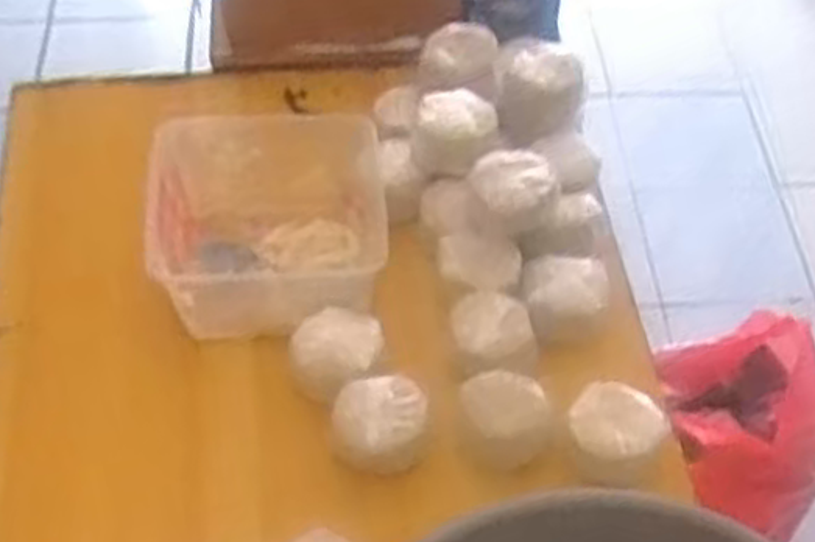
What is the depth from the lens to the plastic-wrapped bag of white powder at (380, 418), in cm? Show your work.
Edge pixels: (329, 421), (430, 421)
Real size across the line of sight: about 8.3 cm
Apparent size = 430 - 329 = 101 px
Focal length: about 1110 px
Depth = focal length * real size / apparent size = 1110 * 8.3 / 101 = 91.2 cm
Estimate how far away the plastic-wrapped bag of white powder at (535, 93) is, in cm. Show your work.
Edge pixels: (525, 39), (525, 146)
Real size across the line of sight: about 10.9 cm
Apparent size = 146 - 39 = 107 px
Depth = focal length * real size / apparent size = 1110 * 10.9 / 107 = 113.1 cm
